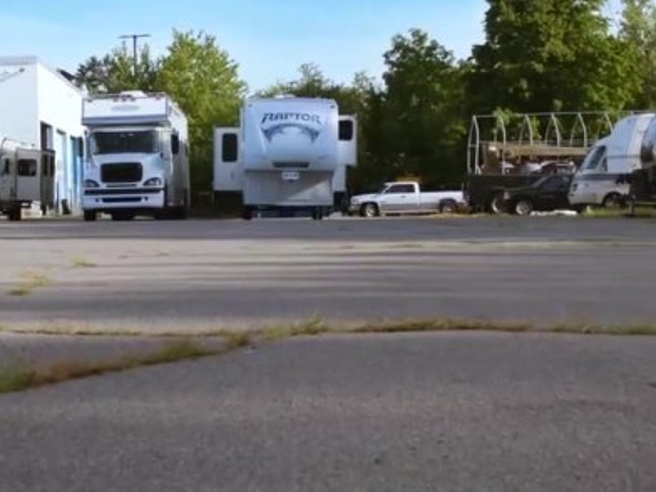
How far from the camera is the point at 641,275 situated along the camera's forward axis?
11.5 metres

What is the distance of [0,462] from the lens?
14.6ft

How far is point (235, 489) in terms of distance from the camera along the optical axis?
4.15 metres

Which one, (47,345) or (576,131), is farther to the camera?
(576,131)

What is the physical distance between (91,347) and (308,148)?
994 inches

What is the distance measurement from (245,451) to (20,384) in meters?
1.66

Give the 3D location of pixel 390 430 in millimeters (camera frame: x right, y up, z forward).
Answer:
(250, -744, 4952)

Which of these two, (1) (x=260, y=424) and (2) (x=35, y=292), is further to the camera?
(2) (x=35, y=292)

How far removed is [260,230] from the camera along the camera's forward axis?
22154 mm

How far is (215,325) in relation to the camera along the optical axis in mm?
7888

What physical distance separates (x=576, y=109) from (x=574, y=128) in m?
7.05

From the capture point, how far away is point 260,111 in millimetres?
32177

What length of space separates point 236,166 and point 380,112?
109ft

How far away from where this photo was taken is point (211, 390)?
18.8 ft

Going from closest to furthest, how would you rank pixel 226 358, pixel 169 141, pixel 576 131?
pixel 226 358 < pixel 169 141 < pixel 576 131

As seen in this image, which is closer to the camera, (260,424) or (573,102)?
(260,424)

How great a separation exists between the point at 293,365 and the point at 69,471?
2.20 metres

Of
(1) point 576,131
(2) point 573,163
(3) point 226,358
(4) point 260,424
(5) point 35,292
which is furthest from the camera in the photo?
(1) point 576,131

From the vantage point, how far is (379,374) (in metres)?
6.16

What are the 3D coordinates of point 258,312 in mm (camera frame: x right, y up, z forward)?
(-492, -465, 8547)

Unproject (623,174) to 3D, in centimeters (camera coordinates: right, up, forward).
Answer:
(875, 213, 3647)

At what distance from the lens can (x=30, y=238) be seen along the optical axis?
19721 mm

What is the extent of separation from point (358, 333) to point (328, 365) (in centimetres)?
114
